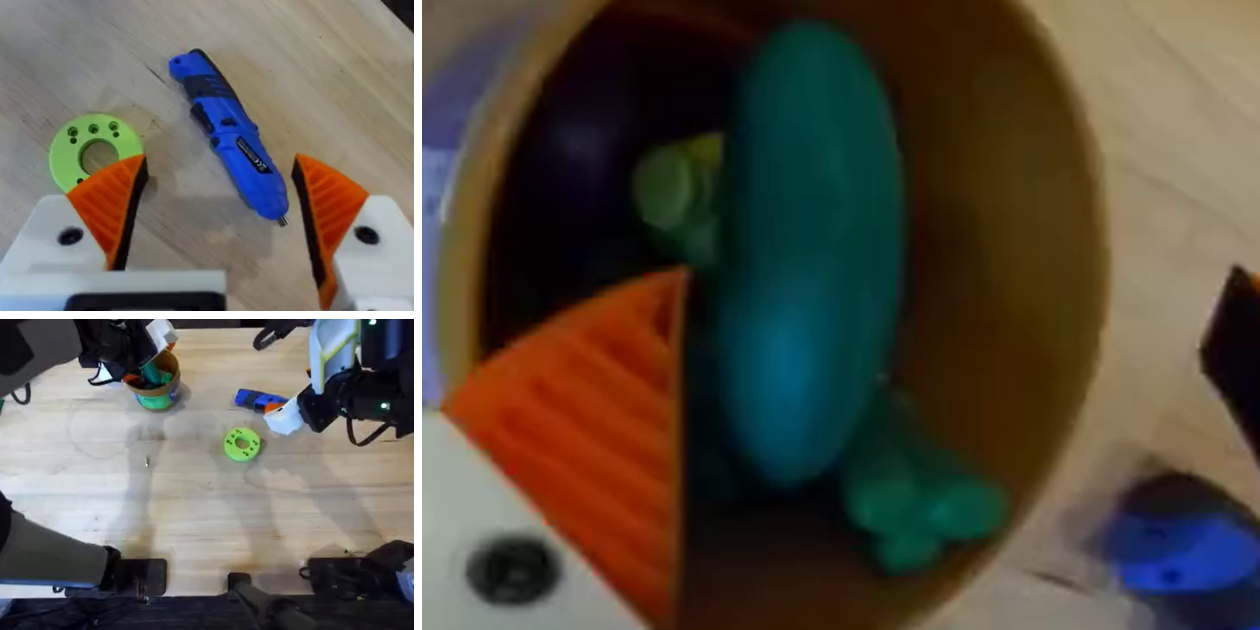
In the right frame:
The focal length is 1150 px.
Give me the depth of the teal-green vegetable seen at column 803, row 245.
[a] 28.5 cm
[b] 44.6 cm
[c] 11.6 cm
[d] 18.2 cm
[d] 18.2 cm
How far apart, point to point, are the teal-green vegetable seen at column 803, row 245 and pixel column 1052, row 168?
[a] 16.5 cm
[b] 7.7 cm
[b] 7.7 cm
Give me the depth of pixel column 1037, row 409.
[a] 24.2 cm
[b] 14.9 cm
[a] 24.2 cm
